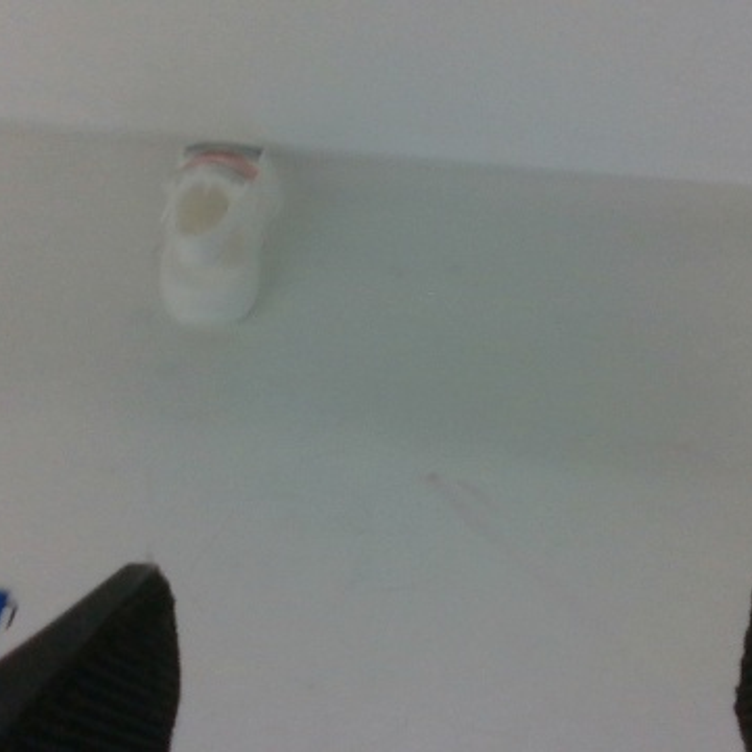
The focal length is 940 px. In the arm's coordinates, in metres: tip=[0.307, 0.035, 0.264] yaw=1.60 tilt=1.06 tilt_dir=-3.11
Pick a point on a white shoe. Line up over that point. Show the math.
White shoe: at (224, 205)
Where the gripper would land: below the image
Gap right in the image ≈ -0.106 m
Gap up in the image ≈ 0.328 m
Image right, in the arm's axes = (cos(yaw), sin(yaw)) = (cos(1.60), sin(1.60)) = (-0.029, 1.000)
Image up, in the arm's axes = (-sin(yaw), cos(yaw)) = (-1.000, -0.029)
Move = gap right * image right + gap up * image up = -0.106 * (-0.029, 1.000) + 0.328 * (-1.000, -0.029) = (-0.325, -0.116) m
Goal = tip + move = (0.307, 0.035) + (-0.325, -0.116) = (-0.018, -0.081) m
Distance to move = sqrt((-0.325)^2 + (-0.116)^2) = 0.345 m
Lined up already (within 0.02 m)? 0.345 >= 0.02, so no
